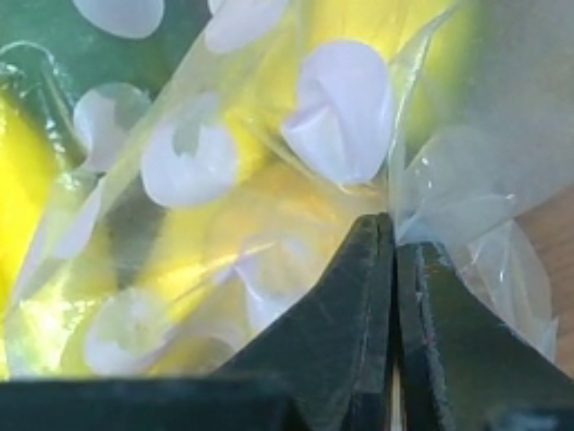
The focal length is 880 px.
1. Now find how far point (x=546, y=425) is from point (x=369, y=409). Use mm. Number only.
42
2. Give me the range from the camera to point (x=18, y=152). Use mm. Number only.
280
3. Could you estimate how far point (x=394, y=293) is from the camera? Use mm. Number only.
110
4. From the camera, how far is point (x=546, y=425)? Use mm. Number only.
33
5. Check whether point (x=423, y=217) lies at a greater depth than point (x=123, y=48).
No
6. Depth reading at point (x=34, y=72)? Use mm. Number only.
274
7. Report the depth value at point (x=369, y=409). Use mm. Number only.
74
